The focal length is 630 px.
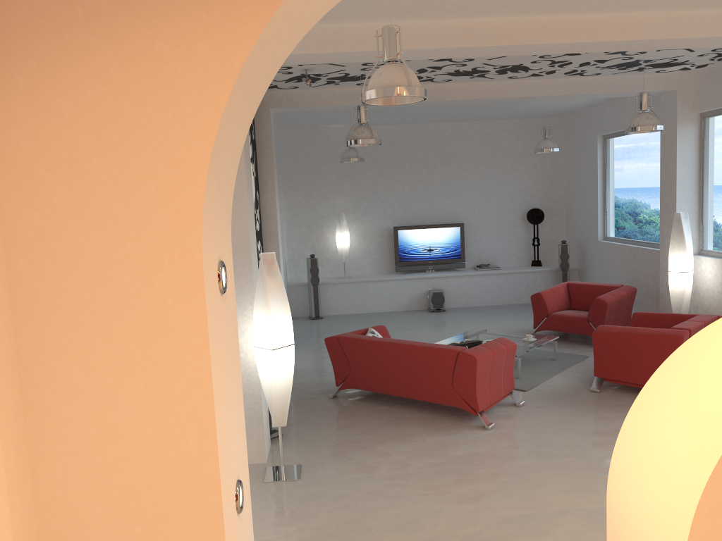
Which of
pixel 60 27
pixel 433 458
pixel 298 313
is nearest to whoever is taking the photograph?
pixel 60 27

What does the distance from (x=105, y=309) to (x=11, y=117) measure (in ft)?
1.75

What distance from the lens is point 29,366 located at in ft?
5.39

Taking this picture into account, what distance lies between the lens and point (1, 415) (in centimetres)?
154

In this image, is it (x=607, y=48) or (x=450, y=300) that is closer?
(x=607, y=48)

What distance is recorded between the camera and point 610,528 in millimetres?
2288

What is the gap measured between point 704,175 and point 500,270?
173 inches

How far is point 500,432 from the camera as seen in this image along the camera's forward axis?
18.4 feet

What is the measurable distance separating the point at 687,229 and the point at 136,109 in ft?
24.9

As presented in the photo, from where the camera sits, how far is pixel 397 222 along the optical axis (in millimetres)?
12177

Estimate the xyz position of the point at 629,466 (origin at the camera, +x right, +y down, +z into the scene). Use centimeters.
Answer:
(93, 68, 217)

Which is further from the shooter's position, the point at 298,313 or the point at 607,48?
the point at 298,313

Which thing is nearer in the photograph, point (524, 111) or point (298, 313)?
point (524, 111)

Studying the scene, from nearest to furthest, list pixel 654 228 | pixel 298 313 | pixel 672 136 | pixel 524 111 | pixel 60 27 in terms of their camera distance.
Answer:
pixel 60 27
pixel 672 136
pixel 654 228
pixel 524 111
pixel 298 313

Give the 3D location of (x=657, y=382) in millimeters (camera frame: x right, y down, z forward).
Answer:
(1050, 396, 2214)

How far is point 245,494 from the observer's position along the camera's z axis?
2111 mm

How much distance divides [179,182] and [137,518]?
0.92 meters

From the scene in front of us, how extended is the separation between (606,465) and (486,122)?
27.6ft

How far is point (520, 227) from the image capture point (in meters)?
12.3

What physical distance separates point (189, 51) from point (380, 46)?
3.58 m

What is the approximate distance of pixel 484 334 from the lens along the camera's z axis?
8182 millimetres

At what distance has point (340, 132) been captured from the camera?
11918 mm

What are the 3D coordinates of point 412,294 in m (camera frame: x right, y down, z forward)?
(0.96, 0.44, 11.74)
